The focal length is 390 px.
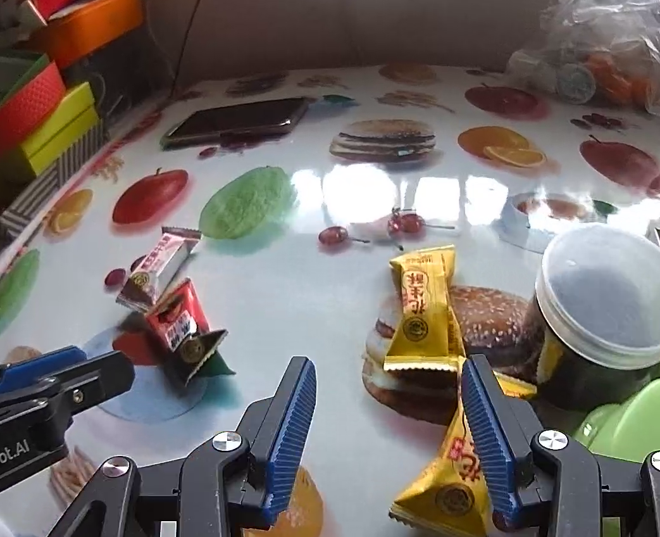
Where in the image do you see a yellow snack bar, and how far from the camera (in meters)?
(426, 306), 0.184 meters

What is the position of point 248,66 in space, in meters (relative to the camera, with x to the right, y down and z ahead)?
(-0.139, -0.318, 0.556)

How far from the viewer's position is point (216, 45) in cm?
53.9

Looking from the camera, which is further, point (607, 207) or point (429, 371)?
point (607, 207)

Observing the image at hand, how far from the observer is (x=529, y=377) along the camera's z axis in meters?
0.161

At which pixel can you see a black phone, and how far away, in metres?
(238, 121), 0.401 metres

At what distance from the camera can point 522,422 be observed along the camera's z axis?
7.9cm

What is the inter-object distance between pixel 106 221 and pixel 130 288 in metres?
0.139

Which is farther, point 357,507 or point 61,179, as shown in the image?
point 61,179

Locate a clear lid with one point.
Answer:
[609, 312]

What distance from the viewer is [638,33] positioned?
9.81 inches

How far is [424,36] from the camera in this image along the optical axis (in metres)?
0.466

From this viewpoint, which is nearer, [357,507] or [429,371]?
[357,507]

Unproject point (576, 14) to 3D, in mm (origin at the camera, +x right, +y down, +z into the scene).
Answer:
(248, -271, 284)

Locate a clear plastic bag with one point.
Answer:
(609,30)

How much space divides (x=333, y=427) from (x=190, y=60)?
24.34 inches

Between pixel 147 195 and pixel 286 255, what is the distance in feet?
0.610

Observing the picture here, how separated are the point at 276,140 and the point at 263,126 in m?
0.027

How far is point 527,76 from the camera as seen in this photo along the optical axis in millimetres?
369

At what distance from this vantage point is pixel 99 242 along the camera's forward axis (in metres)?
0.309

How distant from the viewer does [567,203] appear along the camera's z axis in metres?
0.241
